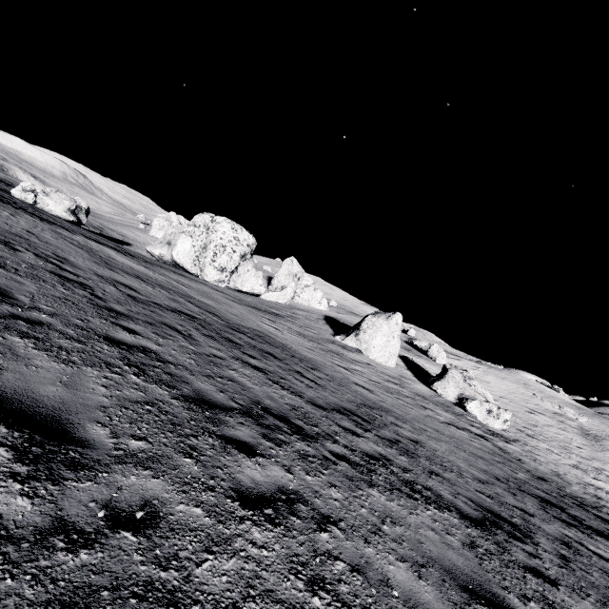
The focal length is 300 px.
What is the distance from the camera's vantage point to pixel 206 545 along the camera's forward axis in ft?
8.38

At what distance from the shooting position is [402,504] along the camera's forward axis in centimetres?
522

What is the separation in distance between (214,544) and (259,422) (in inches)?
115

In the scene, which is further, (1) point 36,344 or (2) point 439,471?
(2) point 439,471

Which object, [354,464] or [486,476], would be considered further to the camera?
[486,476]

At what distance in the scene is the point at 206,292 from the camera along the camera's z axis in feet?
71.1

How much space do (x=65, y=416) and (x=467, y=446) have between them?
15.1 meters

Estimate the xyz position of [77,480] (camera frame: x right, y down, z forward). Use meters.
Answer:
(-1.88, 1.46, 2.53)

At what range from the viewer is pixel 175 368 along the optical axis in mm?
5984

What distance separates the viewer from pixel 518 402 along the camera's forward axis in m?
33.5

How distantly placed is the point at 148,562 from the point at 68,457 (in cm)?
121

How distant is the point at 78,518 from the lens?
2.23 m

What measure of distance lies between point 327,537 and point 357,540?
481 mm

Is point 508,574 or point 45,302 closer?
point 508,574

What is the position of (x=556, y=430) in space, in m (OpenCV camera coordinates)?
(23.91, 11.98, 28.92)

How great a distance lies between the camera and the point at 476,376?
3919 centimetres

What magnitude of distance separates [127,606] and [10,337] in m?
3.92

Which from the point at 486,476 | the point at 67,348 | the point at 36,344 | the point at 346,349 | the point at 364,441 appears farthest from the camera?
the point at 346,349

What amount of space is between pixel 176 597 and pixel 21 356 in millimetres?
3473

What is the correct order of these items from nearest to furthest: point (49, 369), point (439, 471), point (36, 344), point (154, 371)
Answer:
point (49, 369)
point (36, 344)
point (154, 371)
point (439, 471)

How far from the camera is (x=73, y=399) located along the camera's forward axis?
3.52m

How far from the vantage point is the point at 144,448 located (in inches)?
130

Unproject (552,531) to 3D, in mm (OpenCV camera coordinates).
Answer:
(6697, 6131, 8227)
